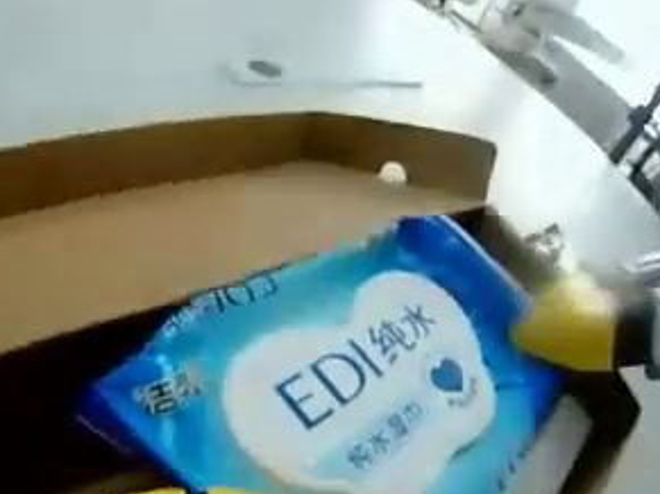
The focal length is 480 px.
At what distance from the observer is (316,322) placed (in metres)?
0.155

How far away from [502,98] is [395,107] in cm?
31.9

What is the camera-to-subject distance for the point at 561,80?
223.5cm

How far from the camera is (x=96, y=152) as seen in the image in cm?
25.3

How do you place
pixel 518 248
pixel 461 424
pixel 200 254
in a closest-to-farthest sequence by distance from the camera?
pixel 461 424, pixel 200 254, pixel 518 248

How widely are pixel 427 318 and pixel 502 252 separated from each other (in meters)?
0.112

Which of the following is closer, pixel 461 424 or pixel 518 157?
pixel 461 424

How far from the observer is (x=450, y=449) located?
14.4cm

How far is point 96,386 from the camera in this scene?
106 millimetres

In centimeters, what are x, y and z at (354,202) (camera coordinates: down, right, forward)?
(-2.4, 1.4, 25.9)

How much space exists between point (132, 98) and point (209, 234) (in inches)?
9.21

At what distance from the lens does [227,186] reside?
0.287 metres

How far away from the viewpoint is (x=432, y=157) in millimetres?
306

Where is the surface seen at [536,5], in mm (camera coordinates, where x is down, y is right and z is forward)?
(-2261, 2159, 3920)

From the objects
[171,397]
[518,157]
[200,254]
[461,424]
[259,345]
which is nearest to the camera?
[171,397]

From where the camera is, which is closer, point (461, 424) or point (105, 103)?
point (461, 424)

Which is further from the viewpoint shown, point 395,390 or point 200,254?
point 200,254

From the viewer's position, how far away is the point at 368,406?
136 millimetres

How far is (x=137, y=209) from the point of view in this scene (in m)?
0.238

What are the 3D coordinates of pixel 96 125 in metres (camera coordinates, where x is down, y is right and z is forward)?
(-0.097, -0.176, 0.328)

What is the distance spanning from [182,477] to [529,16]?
496.1 cm

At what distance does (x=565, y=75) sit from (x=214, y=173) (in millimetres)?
2455

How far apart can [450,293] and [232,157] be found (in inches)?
7.53
